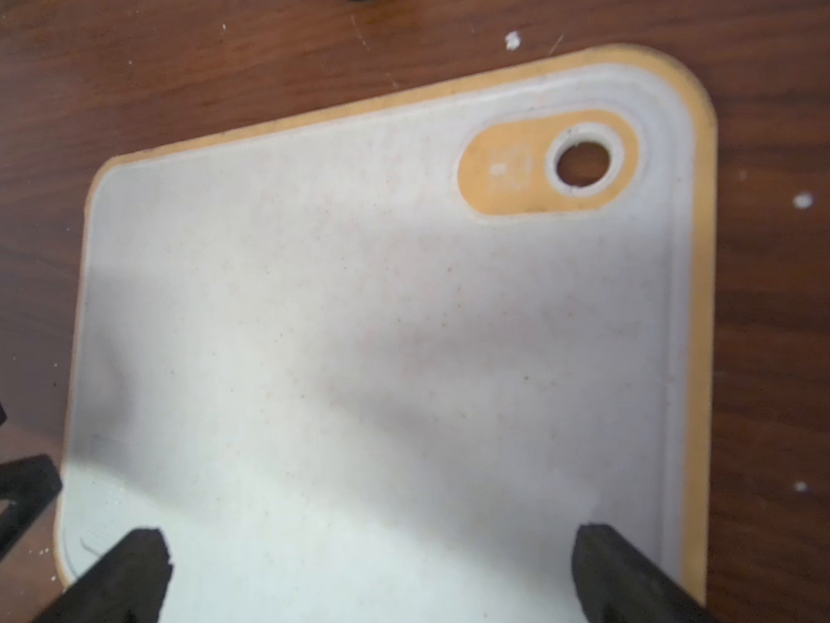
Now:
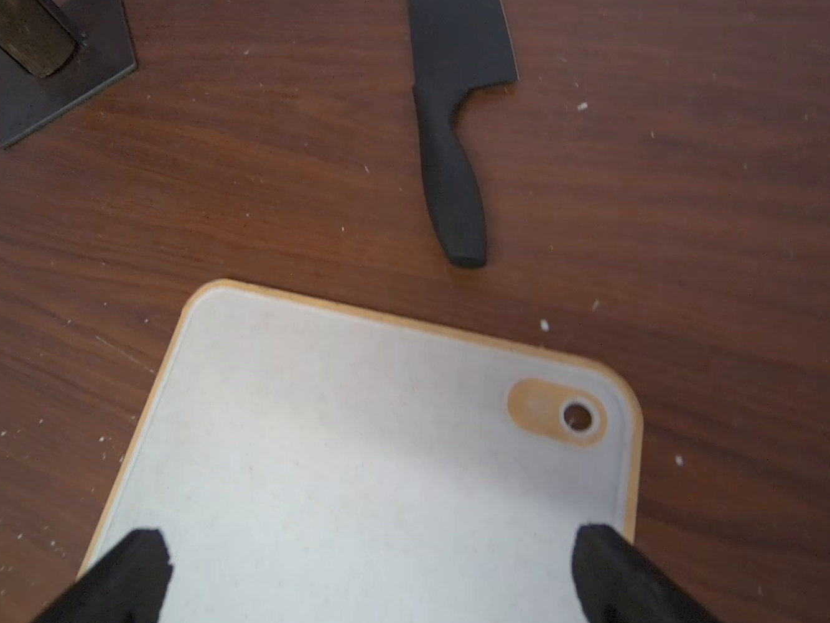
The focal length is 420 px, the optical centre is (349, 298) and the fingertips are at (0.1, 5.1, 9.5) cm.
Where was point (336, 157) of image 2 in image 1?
out of view
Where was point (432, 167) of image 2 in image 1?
out of view
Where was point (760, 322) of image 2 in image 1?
out of view
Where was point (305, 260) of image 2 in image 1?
[190, 92]
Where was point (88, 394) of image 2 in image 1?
[41, 322]
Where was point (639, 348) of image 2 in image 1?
[706, 3]
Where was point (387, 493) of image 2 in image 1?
[314, 365]
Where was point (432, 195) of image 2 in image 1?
out of view
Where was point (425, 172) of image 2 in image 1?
out of view
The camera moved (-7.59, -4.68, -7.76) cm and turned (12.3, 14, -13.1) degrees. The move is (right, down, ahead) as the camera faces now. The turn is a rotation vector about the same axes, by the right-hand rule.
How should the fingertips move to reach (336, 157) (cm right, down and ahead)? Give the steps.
Match in image 1: out of view, so can't triangulate
Depth by eye ≈ 29.2 cm
Right of the camera ≈ -0.9 cm
Down from the camera ≈ -9.1 cm
From the fingertips = (right, down, depth) − fingertips = (-0.9, -9.1, 29.2) − (0.1, 5.1, 9.5) = (-1.0, -14.2, 19.7) cm
Between the fingers? no
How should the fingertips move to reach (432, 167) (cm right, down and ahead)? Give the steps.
Match in image 1: out of view, so can't triangulate
Depth by eye ≈ 26.3 cm
Right of the camera ≈ 5.2 cm
Down from the camera ≈ -7.6 cm
From the fingertips = (right, down, depth) − fingertips = (5.2, -7.6, 26.3) − (0.1, 5.1, 9.5) = (5.1, -12.7, 16.8) cm
Between the fingers? no
